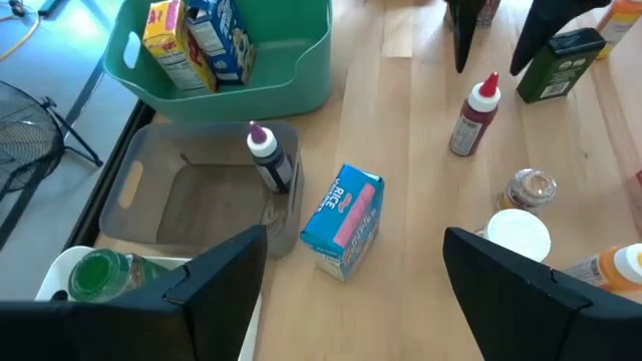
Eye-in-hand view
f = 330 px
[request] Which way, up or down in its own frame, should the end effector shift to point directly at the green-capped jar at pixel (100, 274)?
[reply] Down
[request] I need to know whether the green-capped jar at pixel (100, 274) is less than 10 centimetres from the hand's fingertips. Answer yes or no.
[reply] No
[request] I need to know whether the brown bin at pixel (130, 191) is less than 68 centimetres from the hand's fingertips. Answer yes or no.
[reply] Yes
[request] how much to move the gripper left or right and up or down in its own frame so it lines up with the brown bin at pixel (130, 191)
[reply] 23.1 centimetres left, then 7.8 centimetres down
